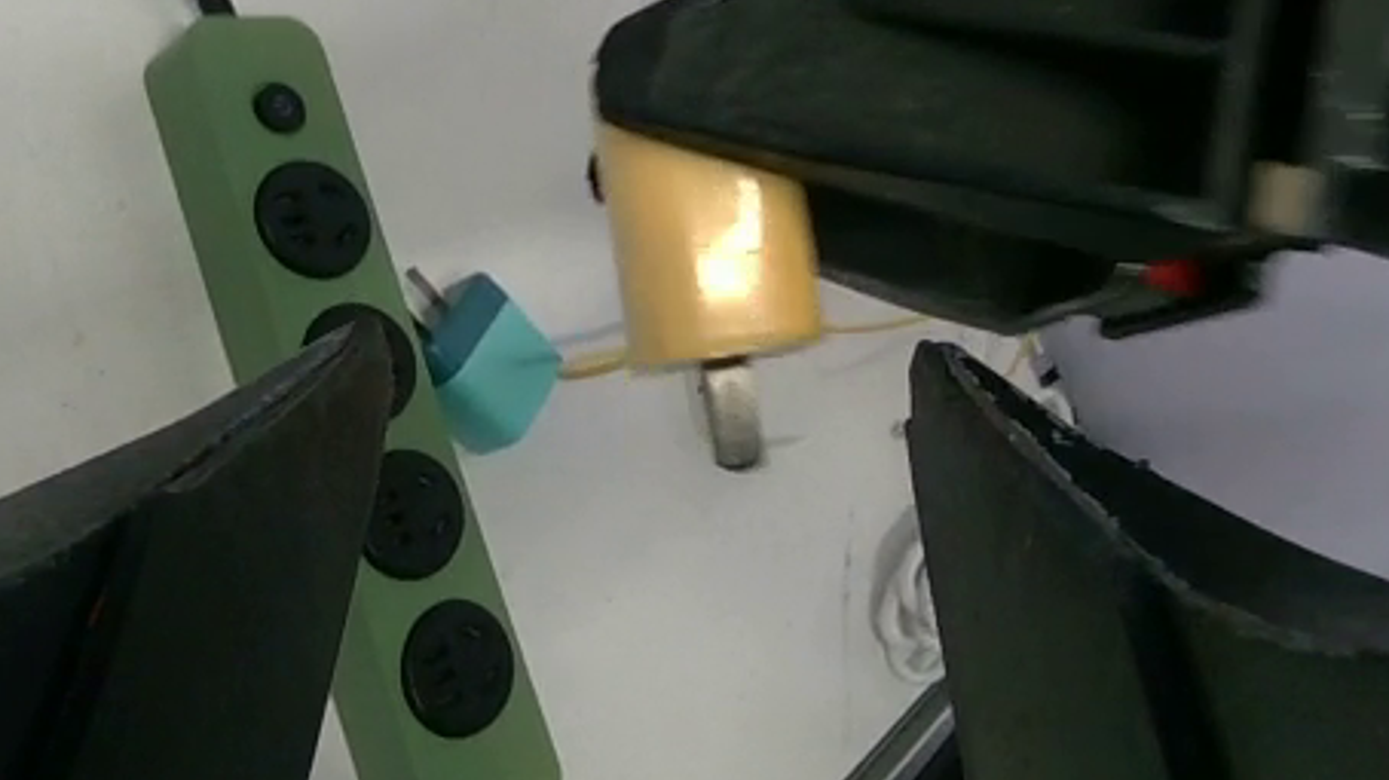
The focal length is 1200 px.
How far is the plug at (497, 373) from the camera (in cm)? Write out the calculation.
True size ≈ 5.4 cm
Opposite edges: (464, 279), (520, 435)
Apparent size = √((520 − 464)² + (435 − 279)²) = 166 px
Distance from the camera = focal length × true size ÷ apparent size = 1200 × 5.4 ÷ 166 = 39.0 cm
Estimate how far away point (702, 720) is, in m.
0.428
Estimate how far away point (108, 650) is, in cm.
7.9
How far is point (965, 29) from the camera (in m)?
0.157
